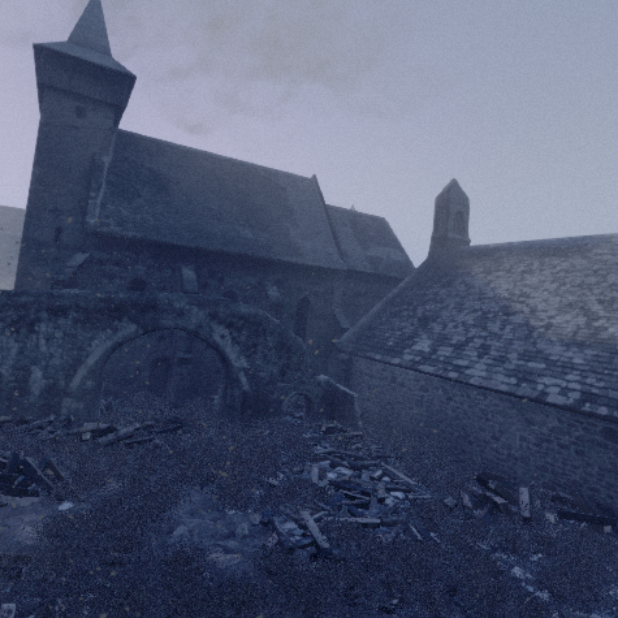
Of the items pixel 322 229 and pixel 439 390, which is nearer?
pixel 439 390

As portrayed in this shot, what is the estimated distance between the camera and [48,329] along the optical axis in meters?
13.3

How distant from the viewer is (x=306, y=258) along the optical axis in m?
22.5

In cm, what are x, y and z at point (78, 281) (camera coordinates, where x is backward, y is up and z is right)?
(-1663, 117, -944)

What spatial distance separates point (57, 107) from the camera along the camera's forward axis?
1832 centimetres

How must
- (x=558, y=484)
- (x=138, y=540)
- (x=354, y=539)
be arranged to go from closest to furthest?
1. (x=138, y=540)
2. (x=354, y=539)
3. (x=558, y=484)

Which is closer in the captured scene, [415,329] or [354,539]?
[354,539]

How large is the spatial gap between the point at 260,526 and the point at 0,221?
5415 centimetres

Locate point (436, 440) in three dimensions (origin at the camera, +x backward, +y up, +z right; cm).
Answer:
(-1583, -469, 460)

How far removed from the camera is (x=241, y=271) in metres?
20.8

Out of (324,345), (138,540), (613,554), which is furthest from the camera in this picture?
(324,345)

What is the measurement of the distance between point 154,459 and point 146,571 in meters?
4.22

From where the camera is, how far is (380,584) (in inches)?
299

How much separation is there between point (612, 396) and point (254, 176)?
65.7ft

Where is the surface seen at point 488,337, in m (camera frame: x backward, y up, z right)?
(-16.39, -1.01, 6.85)

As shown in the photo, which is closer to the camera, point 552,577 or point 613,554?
point 552,577

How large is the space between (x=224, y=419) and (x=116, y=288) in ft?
24.7

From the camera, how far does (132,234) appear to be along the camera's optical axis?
17.5m

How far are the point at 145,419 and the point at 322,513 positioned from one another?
748cm

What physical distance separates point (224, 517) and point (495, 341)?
11412mm

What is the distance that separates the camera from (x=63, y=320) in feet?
44.4

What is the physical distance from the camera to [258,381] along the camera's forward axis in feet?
54.5

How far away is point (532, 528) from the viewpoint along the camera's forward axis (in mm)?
10251
